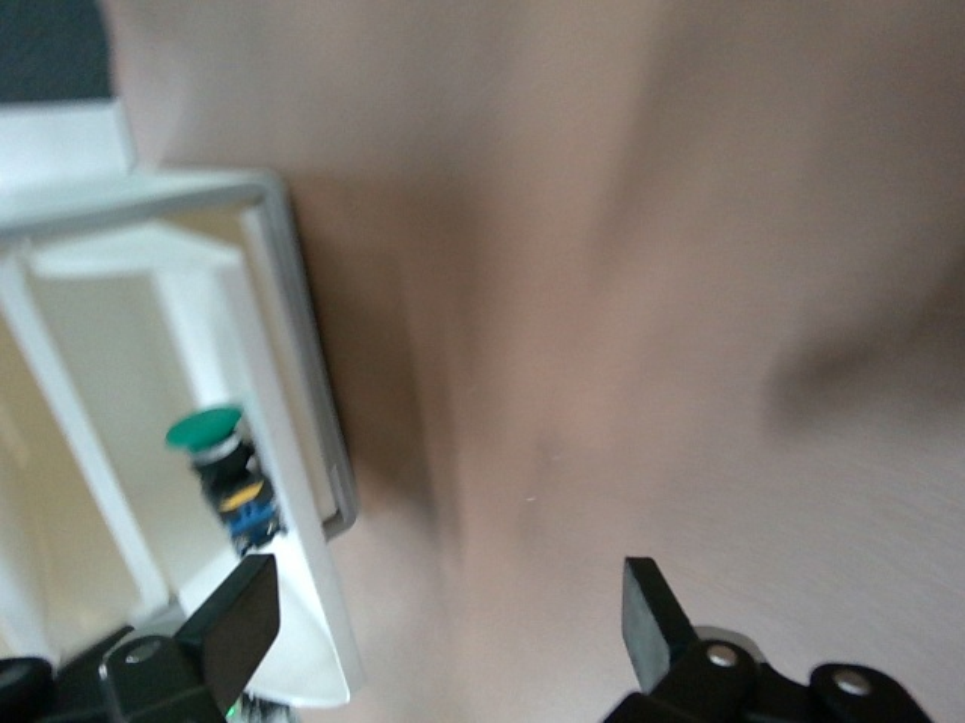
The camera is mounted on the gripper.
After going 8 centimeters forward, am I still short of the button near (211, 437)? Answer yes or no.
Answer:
Yes.
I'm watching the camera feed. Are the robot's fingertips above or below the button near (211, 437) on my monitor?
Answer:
Below.
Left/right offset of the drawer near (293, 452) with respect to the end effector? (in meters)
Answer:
Left by 0.095 meters.
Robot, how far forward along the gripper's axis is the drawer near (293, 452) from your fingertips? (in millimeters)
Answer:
~151 millimeters.
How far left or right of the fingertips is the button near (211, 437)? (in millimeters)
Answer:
Left by 136 millimeters.
